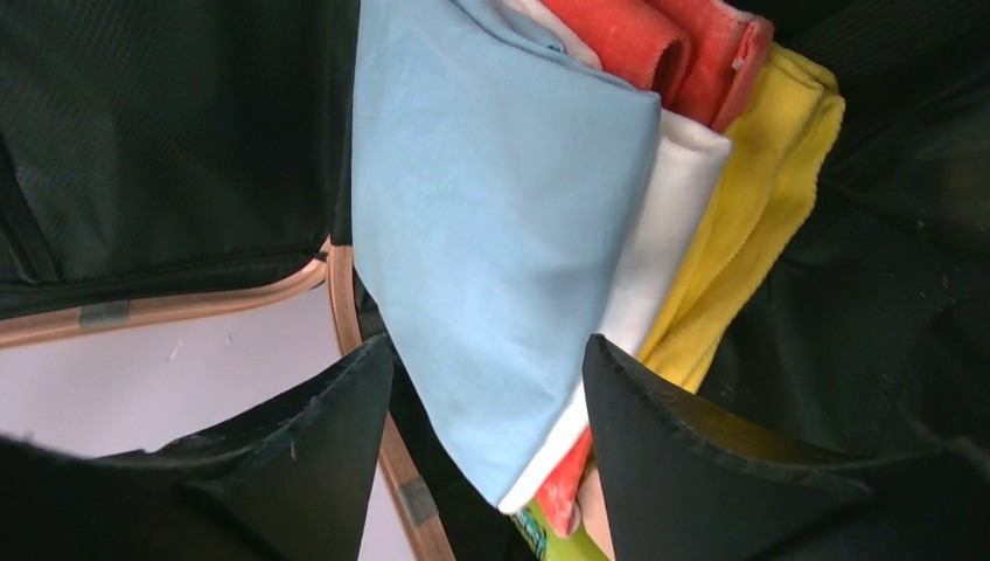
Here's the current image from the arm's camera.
Input: Along the approach axis, how far is the yellow towel at pixel (x=785, y=131) ahead of the jaws?
1: 9.0 cm
2: 6.1 cm
3: 13.4 cm
Output: 2
Input: Along the approach axis, how far is the red towel at pixel (x=641, y=46) ahead of the jaws?
1: 11.0 cm
2: 6.4 cm
Output: 2
Input: What direction, left or right, puts the gripper in line with the red towel at pixel (x=641, y=46)?
1: left
2: right
Output: 2
Input: Which way is the yellow towel at pixel (x=785, y=131), left or right of the gripper jaws?
1: left
2: right
Output: 2
